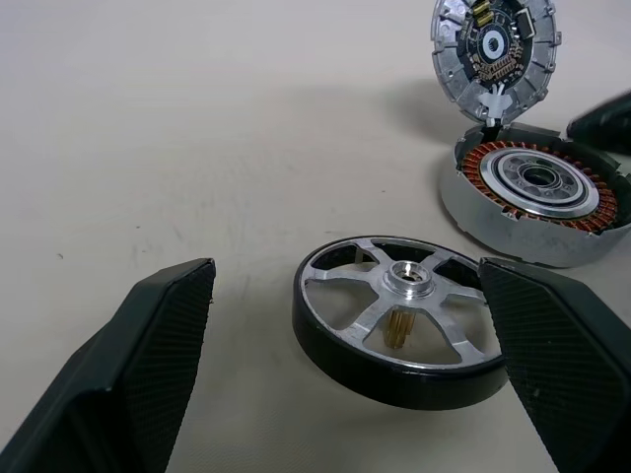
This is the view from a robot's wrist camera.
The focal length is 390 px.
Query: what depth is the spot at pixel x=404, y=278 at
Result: 145 millimetres
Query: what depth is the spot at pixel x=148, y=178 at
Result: 218 millimetres
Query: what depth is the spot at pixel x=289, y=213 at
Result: 203 millimetres
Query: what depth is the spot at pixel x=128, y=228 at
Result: 191 millimetres
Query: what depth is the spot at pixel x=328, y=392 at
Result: 138 millimetres
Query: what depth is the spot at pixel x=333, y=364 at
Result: 121 millimetres
